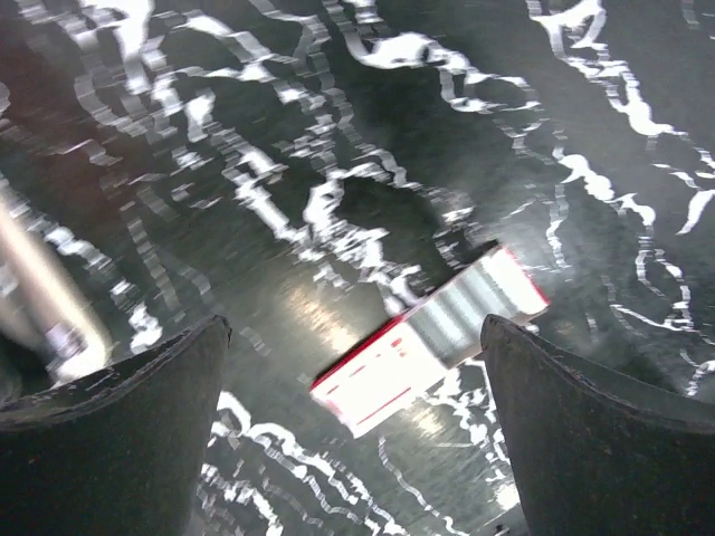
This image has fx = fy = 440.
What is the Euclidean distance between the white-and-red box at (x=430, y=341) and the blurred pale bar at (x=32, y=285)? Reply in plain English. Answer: My estimate is 9.3 inches.
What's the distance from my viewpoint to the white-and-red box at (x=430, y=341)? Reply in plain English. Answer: The camera is 9.1 inches from the white-and-red box at (x=430, y=341).
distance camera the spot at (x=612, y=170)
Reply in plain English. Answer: Approximately 8.1 inches.
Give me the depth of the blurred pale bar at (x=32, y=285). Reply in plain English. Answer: I'd estimate 10.2 inches.
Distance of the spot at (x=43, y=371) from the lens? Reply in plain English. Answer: 10.8 inches or so.
